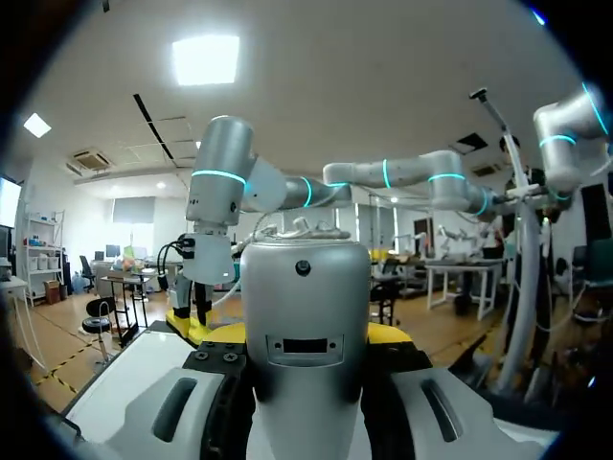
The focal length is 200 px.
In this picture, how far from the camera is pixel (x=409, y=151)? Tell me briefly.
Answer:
Seen from the camera, pixel (x=409, y=151) lies at a depth of 2.94 m.
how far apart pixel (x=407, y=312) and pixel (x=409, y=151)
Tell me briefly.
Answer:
Between pixel (x=407, y=312) and pixel (x=409, y=151), the distance is 2.63 m.
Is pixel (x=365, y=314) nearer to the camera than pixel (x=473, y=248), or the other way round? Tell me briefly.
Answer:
Of pixel (x=473, y=248) and pixel (x=365, y=314), the camera is closer to pixel (x=365, y=314).
